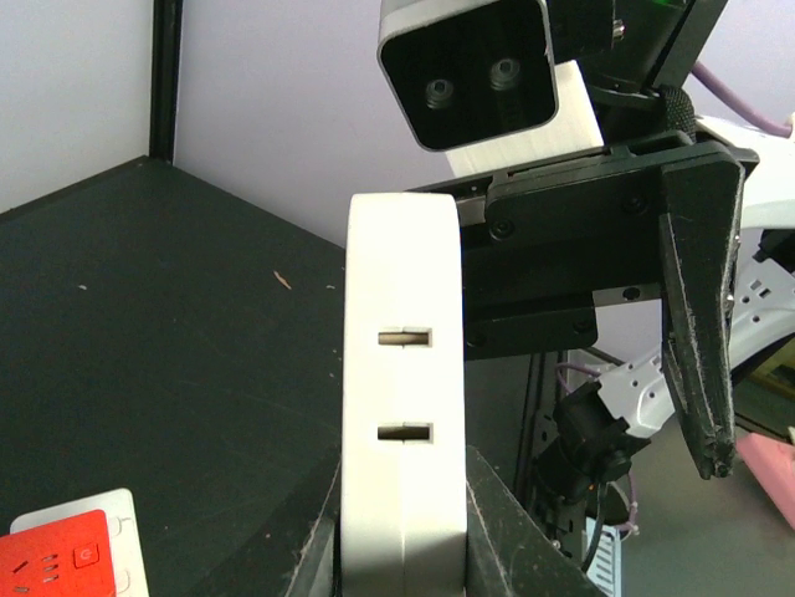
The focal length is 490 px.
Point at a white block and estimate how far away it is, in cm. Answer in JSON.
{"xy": [405, 373], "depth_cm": 7.7}
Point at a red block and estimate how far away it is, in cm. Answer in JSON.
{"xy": [54, 566], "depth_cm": 29.7}
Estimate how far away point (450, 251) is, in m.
0.081
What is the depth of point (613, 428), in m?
0.483
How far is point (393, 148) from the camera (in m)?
0.744
